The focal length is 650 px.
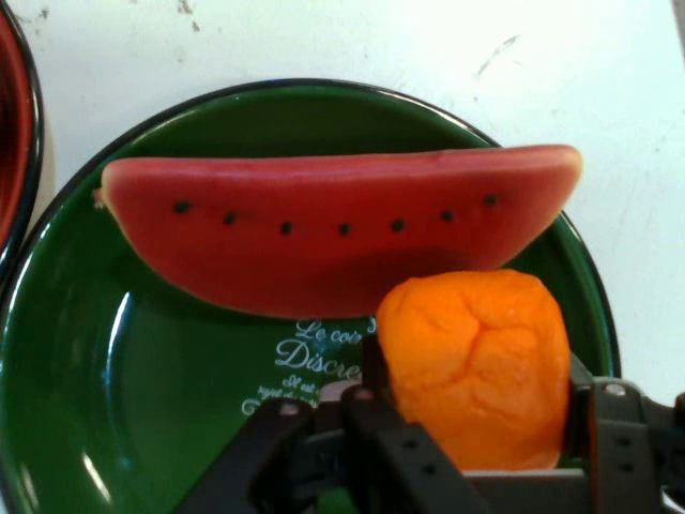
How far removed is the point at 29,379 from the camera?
0.766 ft

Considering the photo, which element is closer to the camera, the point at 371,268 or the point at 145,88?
the point at 371,268

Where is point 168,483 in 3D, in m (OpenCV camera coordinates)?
(-0.065, 0.085, 0.245)

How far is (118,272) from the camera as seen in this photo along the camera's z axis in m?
0.260

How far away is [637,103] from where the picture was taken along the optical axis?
0.305 metres

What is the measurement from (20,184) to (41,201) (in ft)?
0.116

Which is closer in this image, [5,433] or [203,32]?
[5,433]

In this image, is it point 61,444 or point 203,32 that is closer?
point 61,444

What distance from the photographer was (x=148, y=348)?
10.14 inches

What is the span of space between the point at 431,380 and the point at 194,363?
13.1 centimetres

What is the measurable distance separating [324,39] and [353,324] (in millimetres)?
137

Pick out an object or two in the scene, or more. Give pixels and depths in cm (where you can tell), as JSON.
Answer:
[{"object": "orange fruit", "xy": [476, 364]}, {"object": "green plate", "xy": [128, 364], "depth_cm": 25.5}, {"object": "slice", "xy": [331, 230], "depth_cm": 21.3}]

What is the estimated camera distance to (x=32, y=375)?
23.5cm

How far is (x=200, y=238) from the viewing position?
208 millimetres

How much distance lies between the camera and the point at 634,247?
285 millimetres

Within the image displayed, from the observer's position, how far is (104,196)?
0.194 m

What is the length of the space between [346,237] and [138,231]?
0.066 m

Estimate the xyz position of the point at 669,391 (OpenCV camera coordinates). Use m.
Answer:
(0.133, 0.055, 0.267)
